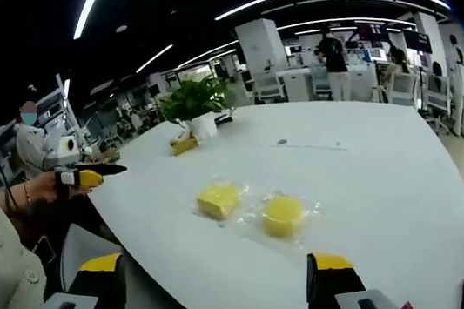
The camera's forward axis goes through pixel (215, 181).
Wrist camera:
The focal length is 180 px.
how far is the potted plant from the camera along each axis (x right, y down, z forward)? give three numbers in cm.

(-9.8, -35.2, 80.9)

